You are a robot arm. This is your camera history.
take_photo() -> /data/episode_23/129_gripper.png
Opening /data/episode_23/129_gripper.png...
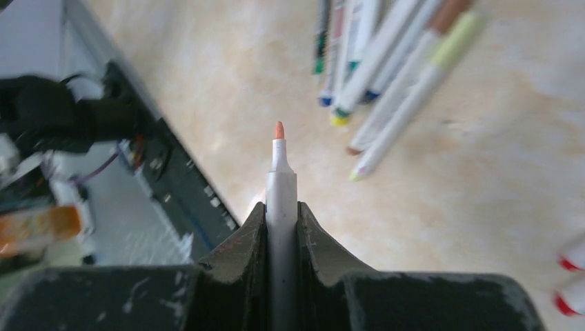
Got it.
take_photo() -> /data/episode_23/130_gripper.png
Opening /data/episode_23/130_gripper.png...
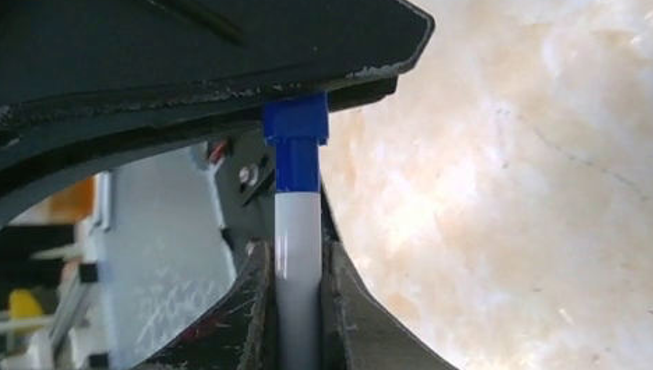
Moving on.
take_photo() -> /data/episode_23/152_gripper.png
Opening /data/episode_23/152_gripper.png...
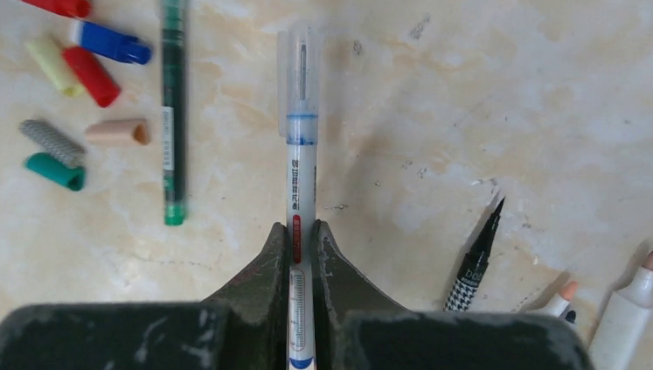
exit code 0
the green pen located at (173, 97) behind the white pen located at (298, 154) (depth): 3.8 centimetres
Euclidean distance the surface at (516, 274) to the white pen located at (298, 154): 10.5 centimetres
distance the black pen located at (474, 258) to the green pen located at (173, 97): 15.0 centimetres
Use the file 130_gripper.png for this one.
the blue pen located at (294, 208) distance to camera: 11.6 centimetres
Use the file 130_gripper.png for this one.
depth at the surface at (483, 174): 24.6 centimetres
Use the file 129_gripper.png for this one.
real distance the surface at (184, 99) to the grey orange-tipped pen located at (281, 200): 28.7 centimetres
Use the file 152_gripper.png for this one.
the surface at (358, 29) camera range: 15.3 centimetres
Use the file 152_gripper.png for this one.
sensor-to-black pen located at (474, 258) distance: 15.7 centimetres
